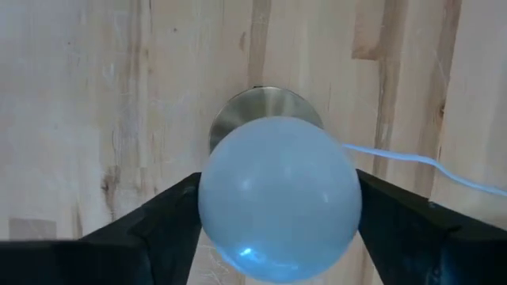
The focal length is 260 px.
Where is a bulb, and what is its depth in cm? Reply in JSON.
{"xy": [277, 198], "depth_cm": 8.3}
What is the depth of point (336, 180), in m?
0.085
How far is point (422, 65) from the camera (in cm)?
22.0
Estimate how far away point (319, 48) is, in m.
0.220
